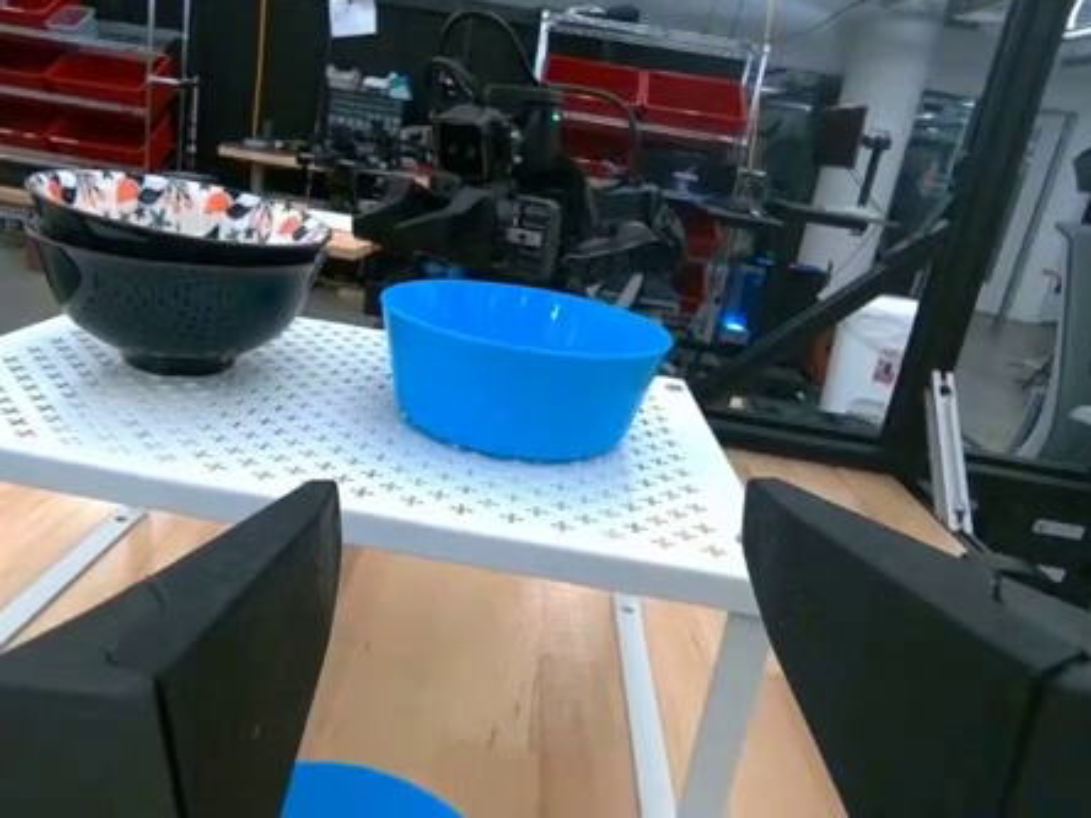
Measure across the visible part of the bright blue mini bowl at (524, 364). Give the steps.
True size ≈ 9.5 cm
Opposite edges: (393, 352), (645, 394)
Size in pixels = sqrt((645 - 393)^2 + (394 - 352)^2) = 255 px
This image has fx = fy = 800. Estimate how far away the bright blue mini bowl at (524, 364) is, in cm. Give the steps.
Distance = focal length * true size / size in pixels = 800 * 9.5 / 255 = 29.8 cm
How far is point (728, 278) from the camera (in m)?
3.453
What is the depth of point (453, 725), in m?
0.350
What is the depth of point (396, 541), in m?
0.241
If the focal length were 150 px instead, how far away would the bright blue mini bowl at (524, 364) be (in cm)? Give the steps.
Distance = focal length * true size / size in pixels = 150 * 9.5 / 255 = 5.6 cm
